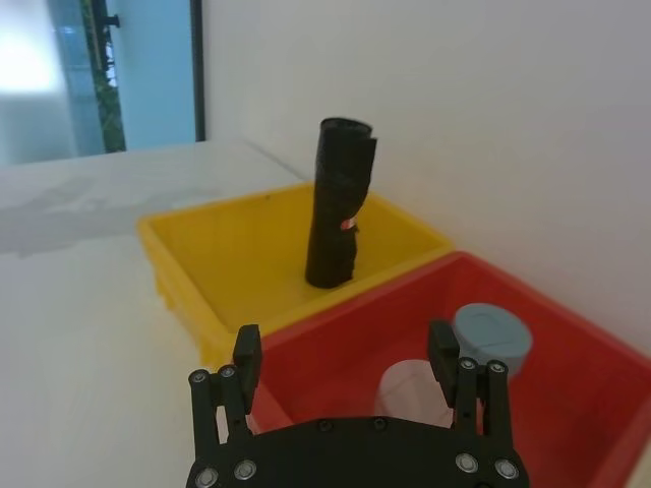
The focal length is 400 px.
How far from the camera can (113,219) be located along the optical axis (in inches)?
18.92

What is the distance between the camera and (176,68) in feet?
2.95

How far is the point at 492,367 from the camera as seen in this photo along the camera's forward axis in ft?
0.47

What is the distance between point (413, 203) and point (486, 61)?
0.17m

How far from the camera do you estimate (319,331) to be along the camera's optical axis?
0.897ft

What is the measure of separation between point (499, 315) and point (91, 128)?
8.399 ft

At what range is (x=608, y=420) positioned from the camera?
29.2 centimetres

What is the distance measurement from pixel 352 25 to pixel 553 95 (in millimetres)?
261

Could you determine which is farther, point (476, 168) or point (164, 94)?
point (164, 94)

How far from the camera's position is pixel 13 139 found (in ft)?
6.74

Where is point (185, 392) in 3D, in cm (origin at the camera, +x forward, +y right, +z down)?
(29.3, -10.3, 11.0)

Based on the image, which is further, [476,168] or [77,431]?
[476,168]

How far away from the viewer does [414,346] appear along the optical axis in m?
0.35

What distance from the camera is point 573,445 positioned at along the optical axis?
0.29 m

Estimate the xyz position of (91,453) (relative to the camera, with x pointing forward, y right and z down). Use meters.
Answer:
(0.249, -0.147, 0.133)

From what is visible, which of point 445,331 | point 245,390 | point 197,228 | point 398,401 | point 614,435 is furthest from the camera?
point 197,228

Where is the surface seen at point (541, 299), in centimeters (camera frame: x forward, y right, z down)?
(32.0, 17.3, 4.5)

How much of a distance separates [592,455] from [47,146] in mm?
2626

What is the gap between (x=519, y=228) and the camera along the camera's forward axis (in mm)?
386

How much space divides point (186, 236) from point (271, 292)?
0.10 metres

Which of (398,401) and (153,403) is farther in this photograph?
(153,403)

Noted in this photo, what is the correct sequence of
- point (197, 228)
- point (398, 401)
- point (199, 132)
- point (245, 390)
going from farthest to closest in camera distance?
point (199, 132)
point (197, 228)
point (398, 401)
point (245, 390)

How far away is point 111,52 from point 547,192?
1.51m
